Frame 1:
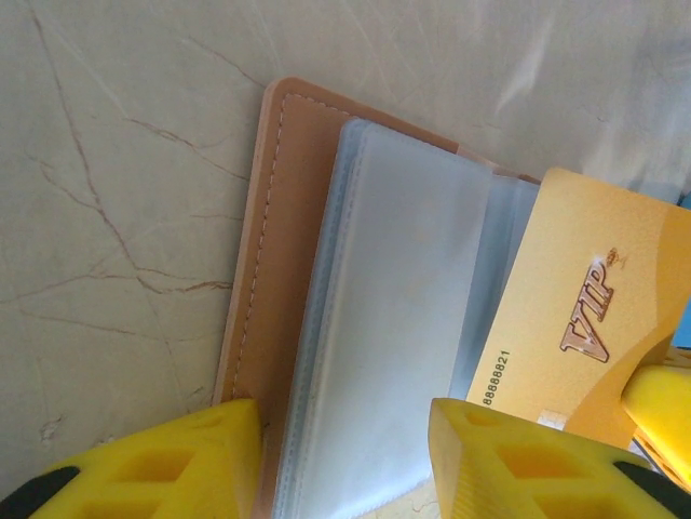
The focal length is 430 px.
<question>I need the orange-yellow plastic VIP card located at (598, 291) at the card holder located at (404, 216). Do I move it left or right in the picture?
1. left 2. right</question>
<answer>1</answer>
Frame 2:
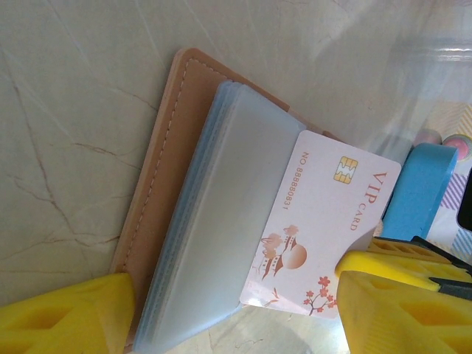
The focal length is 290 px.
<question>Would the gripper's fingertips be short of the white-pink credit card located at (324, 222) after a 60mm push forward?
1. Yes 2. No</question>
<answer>2</answer>
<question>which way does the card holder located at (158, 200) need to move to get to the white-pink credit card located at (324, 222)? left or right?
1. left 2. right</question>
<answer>2</answer>
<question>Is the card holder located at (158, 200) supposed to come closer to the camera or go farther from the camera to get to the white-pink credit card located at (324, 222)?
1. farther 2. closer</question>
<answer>1</answer>
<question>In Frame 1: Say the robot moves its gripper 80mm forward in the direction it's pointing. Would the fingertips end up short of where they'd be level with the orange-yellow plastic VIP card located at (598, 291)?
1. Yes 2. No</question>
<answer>2</answer>
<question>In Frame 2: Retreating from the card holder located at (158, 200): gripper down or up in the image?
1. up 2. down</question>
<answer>2</answer>
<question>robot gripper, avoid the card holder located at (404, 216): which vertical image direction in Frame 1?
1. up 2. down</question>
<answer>2</answer>
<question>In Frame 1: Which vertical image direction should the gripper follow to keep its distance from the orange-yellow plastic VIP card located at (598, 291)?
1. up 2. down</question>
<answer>2</answer>
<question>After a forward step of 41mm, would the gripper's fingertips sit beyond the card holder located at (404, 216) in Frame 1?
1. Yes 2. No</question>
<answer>1</answer>
